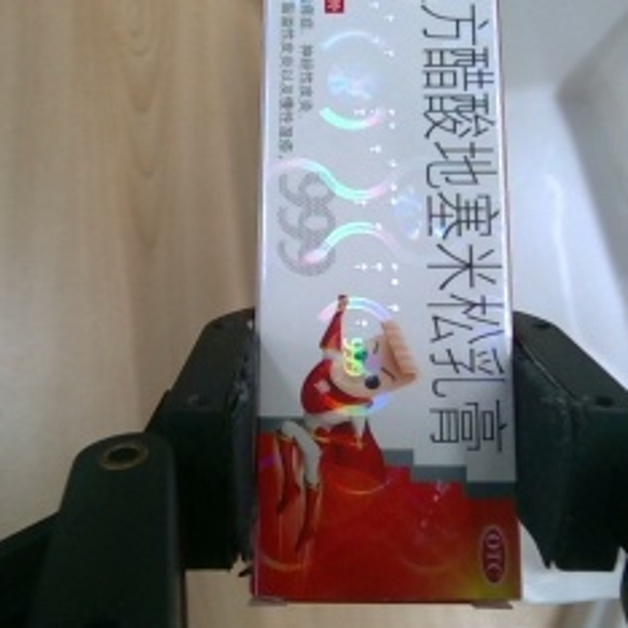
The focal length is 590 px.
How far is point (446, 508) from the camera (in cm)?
8.7
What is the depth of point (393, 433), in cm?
8.9
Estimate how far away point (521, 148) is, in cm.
31.2
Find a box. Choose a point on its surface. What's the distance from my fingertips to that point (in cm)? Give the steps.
Where the fingertips would meet: at (372, 355), depth ≈ 11.2 cm
Box: at (385, 436), depth ≈ 8.9 cm
Ahead = object depth - fingertip depth = 8.9 - 11.2 = -2.3 cm
Right of the fingertips ≈ 0.0 cm
Down from the fingertips ≈ 1.1 cm
Total distance = sqrt(ahead^2 + right^2 + down^2) = sqrt((-2.3)^2 + 0.0^2 + 1.1^2) = 2.5 cm
